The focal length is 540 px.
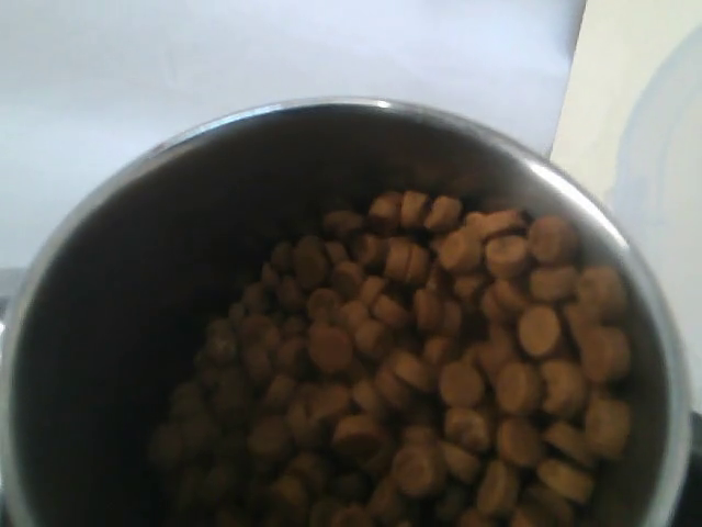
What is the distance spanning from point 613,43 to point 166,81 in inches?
10.96

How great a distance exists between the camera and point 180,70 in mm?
313

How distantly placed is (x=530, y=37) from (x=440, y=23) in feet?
0.224

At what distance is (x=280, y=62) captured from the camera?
0.331 meters

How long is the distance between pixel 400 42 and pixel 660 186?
0.576 ft

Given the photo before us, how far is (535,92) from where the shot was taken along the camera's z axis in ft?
1.260

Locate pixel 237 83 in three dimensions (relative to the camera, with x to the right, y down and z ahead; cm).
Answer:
(-6.7, -9.3, 32.8)

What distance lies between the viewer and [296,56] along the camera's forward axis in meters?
0.332

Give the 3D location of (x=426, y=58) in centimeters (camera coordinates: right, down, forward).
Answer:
(5.0, -11.6, 35.0)

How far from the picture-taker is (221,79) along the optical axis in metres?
0.324

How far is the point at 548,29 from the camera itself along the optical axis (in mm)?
367

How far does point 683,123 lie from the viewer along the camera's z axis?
11.84 inches

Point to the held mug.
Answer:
(122,309)

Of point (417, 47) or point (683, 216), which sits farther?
point (417, 47)

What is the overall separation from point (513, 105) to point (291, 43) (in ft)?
0.534

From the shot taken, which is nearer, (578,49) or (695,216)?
(695,216)

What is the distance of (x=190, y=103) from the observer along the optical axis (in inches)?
12.64
